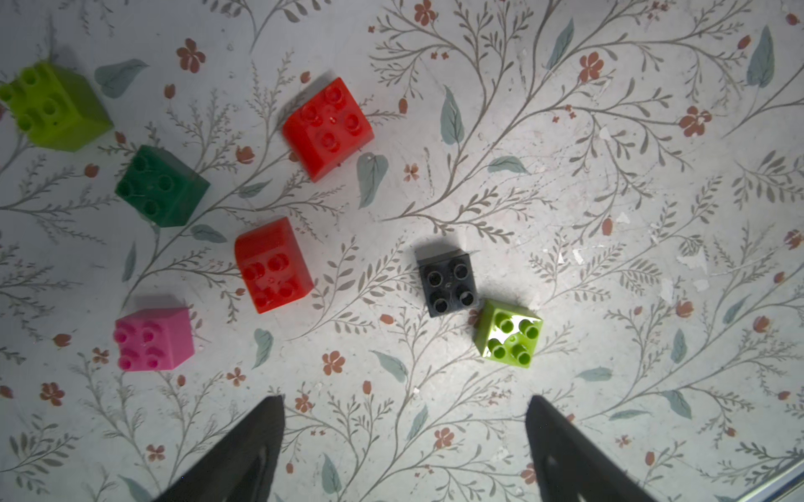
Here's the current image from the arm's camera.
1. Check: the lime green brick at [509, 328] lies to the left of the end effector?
no
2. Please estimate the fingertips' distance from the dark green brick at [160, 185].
roughly 6.7 in
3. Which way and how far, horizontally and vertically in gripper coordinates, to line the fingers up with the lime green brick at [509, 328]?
right 2.6 in, then down 1.1 in
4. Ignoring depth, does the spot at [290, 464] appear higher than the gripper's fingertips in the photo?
no
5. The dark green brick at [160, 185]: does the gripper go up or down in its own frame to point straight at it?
up
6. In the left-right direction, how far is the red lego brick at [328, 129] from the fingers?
left 1.6 in
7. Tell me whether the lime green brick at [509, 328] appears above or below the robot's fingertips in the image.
above
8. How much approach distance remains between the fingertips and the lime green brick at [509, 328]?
roughly 2.8 in
